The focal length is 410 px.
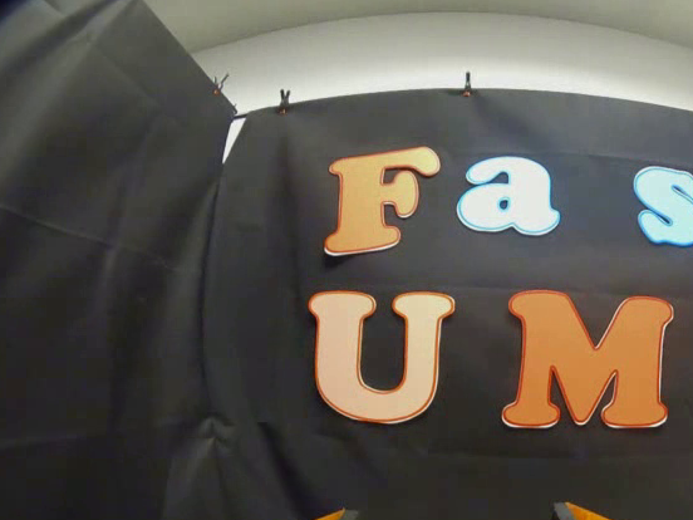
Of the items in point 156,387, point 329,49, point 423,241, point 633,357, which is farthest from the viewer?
point 329,49

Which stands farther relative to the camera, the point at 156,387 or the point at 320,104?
the point at 320,104

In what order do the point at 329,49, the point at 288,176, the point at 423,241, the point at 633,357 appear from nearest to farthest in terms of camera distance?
the point at 633,357
the point at 423,241
the point at 288,176
the point at 329,49

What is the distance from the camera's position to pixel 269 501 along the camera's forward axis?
2.562 ft

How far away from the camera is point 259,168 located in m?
1.168

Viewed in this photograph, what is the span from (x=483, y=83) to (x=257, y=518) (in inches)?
59.90

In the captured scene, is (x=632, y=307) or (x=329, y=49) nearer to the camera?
(x=632, y=307)

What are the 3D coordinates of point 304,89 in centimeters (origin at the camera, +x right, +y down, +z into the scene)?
(-18.9, -70.9, 135.7)

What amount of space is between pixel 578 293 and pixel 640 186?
1.225ft

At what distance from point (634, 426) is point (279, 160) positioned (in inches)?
47.62

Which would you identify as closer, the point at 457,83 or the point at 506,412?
the point at 506,412

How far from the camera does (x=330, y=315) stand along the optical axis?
0.898 metres

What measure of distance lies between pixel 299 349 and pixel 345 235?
1.072 feet

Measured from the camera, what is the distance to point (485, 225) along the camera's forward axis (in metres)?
0.865

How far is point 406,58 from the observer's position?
4.238 feet

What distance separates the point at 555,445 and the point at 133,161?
3.610ft

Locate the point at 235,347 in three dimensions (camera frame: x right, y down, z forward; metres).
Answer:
(-0.281, 0.228, 0.945)

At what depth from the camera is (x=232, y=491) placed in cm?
76.6

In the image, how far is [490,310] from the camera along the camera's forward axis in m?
0.772

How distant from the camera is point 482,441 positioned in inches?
26.46

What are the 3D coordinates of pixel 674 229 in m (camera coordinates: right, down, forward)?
(0.728, -0.121, 0.693)

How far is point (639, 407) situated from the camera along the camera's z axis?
577 mm

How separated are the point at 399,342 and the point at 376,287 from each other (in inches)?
6.07
